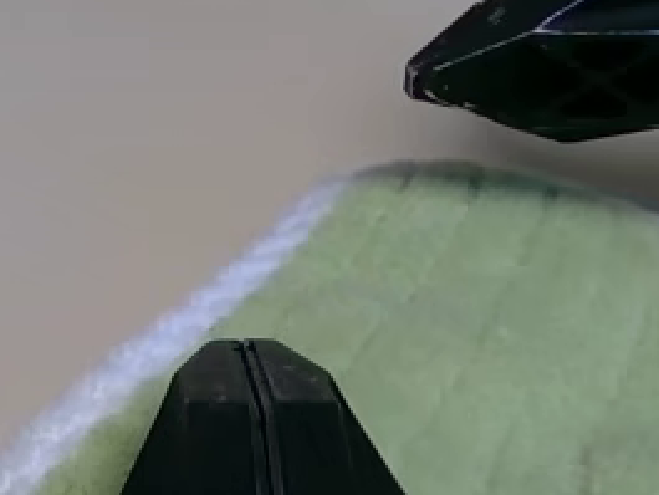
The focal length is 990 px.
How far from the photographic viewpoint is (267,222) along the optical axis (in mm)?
248

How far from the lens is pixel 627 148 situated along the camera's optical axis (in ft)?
0.98

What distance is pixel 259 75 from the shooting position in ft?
1.00

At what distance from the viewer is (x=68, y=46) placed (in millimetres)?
303

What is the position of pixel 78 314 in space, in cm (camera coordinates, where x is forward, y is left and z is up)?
(21.2, 5.6, -1.5)

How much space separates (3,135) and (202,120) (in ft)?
0.19

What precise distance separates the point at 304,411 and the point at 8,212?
0.519ft

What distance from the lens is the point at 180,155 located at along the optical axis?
0.27 meters

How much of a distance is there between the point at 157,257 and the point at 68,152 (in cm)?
5.0

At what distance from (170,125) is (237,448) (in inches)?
7.65

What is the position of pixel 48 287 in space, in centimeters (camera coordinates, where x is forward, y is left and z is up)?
(21.8, 6.5, -0.9)

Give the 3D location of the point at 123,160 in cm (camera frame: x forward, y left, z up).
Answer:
(26.0, 5.6, 2.3)

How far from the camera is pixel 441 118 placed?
0.983ft

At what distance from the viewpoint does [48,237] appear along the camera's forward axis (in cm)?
23.1

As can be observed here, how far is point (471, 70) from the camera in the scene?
0.19 m

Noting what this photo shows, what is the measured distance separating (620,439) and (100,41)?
20.8 cm

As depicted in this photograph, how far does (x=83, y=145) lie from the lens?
0.863 feet
